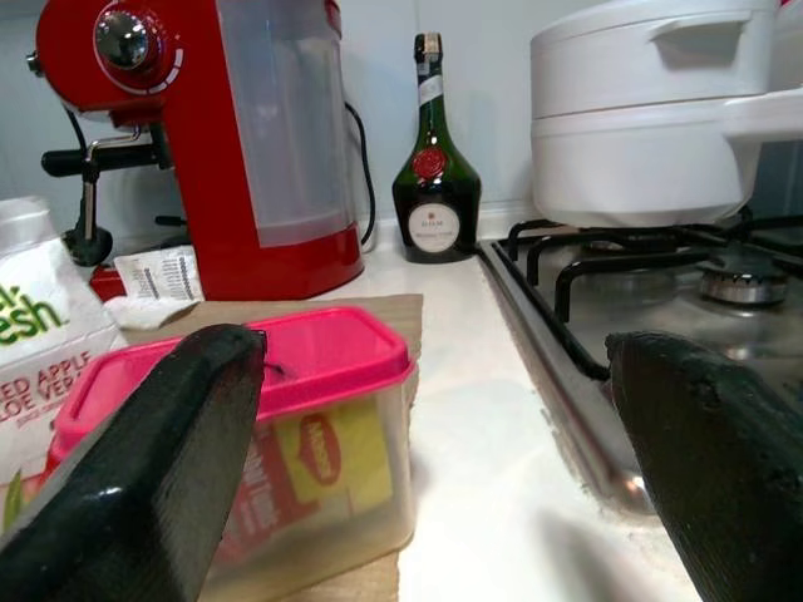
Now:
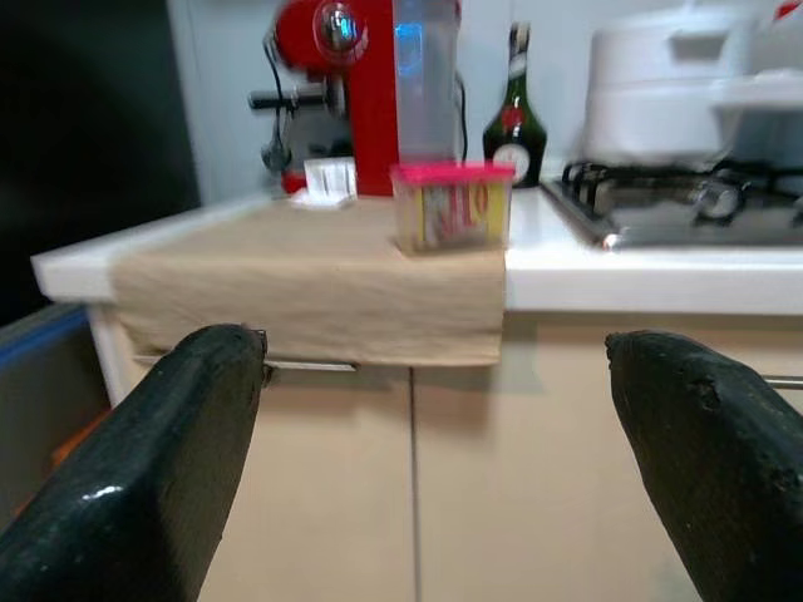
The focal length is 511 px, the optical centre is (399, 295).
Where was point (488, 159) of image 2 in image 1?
[403, 225]
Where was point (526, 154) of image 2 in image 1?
[454, 213]
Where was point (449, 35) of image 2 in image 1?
[323, 50]
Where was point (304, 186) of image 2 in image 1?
[122, 292]
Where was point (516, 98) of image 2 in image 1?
[432, 138]
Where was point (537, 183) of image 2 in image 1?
[474, 250]
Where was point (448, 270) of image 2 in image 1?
out of view
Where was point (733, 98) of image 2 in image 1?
[762, 124]
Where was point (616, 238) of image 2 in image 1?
hidden
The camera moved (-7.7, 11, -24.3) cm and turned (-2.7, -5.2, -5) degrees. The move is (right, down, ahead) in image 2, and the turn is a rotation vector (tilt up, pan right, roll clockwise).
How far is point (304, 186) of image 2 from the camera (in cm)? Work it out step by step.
Match in image 1: (122, 292)
Lens distortion: small
With the camera's turn undone = (122, 292) rotated by (2.7, 5.2, 5) degrees = (181, 247)
Shift in x = 181 - 304 = -123 px
Pixels from centre = 181 - 399 = -218 px
Depth = (focal length * move right - pixels from centre * move ahead) / shift = (511 * (-7.7) - (-218) * (-24.3)) / (-123) = (-3934.7 - 5297.4) / (-123) = -9232.1 / (-123) = 75.1 cm
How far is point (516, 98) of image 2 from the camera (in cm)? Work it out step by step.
Match in image 1: (432, 138)
Lens distortion: small
With the camera's turn undone = (432, 138) rotated by (2.7, 5.2, 5) degrees = (495, 115)
Shift in x = 495 - 516 = -21 px
Pixels from centre = 495 - 399 = 96 px
Depth = (focal length * move right - pixels from centre * move ahead) / shift = (511 * (-7.7) - 96 * (-24.3)) / (-21) = (-3934.7 - (-2332.8)) / (-21) = -1601.9 / (-21) = 76.3 cm
